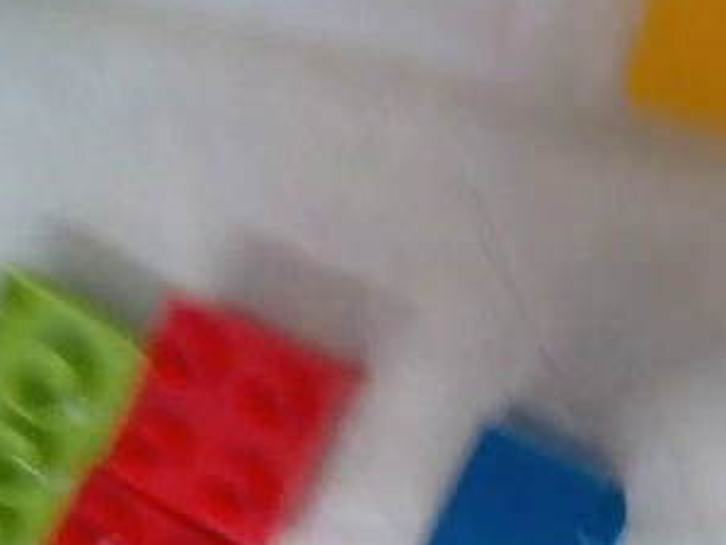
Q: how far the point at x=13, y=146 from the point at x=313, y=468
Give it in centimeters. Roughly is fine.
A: 8 centimeters
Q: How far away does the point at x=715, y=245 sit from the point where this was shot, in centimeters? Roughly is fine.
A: 15 centimeters
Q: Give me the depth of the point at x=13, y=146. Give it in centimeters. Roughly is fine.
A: 19 centimeters
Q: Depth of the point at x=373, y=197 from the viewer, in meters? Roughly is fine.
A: 0.17 meters
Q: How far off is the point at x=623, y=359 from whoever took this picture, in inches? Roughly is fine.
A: 6 inches
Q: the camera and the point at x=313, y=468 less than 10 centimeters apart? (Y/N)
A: N
